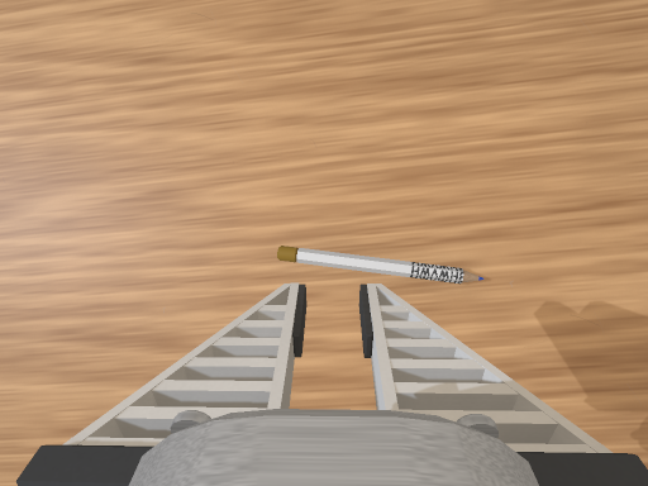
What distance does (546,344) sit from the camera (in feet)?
0.577

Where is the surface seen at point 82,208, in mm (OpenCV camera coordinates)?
(-136, -20, 202)

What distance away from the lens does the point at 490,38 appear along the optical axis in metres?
0.186

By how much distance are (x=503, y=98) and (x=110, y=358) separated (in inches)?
9.86

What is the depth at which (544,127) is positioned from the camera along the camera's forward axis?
18.1 cm

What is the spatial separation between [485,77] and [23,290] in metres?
0.278

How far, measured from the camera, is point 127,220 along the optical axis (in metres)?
0.199

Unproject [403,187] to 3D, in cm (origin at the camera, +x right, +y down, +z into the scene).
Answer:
(4.1, -2.9, 18.6)

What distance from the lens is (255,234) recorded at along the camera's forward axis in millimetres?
192

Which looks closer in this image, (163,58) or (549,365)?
(549,365)

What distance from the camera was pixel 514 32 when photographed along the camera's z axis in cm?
18.5

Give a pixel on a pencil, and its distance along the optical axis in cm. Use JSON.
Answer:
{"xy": [376, 265], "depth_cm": 17.8}

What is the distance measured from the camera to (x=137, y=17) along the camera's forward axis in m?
0.205

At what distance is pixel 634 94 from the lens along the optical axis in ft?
0.583

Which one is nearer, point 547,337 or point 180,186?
point 547,337

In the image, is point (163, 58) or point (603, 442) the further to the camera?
point (163, 58)

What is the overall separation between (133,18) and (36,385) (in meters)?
0.214

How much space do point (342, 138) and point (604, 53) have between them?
0.451ft
